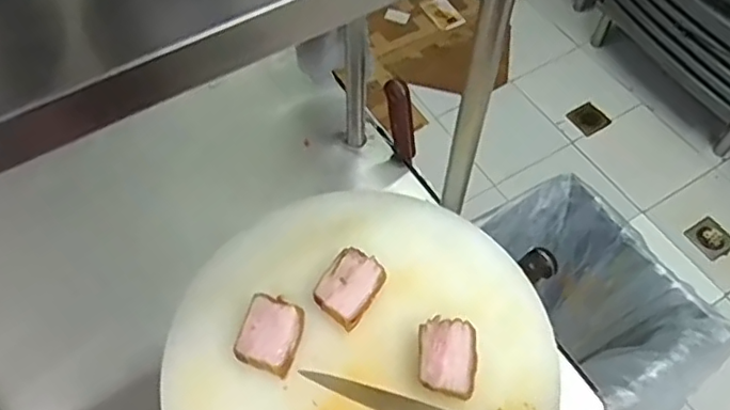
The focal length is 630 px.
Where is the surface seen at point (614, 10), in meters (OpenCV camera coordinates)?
(0.747, -0.584, 1.883)

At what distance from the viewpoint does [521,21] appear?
2.079 meters

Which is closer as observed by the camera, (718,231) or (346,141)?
(346,141)

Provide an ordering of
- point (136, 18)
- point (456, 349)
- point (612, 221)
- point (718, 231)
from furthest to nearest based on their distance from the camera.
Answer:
point (718, 231), point (612, 221), point (456, 349), point (136, 18)

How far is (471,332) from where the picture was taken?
0.564 m

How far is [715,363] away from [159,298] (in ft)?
2.605

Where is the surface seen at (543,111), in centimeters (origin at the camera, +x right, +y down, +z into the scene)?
(54.7, -28.6, 192.0)

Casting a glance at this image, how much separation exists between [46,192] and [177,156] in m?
0.169

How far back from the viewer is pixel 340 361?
1.871ft

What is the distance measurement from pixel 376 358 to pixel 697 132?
65.76 inches

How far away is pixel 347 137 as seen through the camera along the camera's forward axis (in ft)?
2.779

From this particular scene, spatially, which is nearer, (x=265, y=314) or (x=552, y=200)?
(x=265, y=314)

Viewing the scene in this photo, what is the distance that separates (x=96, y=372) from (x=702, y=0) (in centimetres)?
158.0

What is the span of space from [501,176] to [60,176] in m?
1.274

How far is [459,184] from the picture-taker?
64.5 cm

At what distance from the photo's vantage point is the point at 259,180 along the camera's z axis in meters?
0.847

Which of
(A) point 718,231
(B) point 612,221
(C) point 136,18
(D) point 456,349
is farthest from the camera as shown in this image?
(A) point 718,231

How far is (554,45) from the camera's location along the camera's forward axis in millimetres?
2060

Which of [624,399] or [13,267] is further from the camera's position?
[624,399]

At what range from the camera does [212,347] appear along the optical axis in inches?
22.92

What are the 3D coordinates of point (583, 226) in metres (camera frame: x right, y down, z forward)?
(0.372, 0.037, 1.071)

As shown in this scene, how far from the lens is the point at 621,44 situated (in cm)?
194.8

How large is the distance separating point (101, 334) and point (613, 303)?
31.39 inches
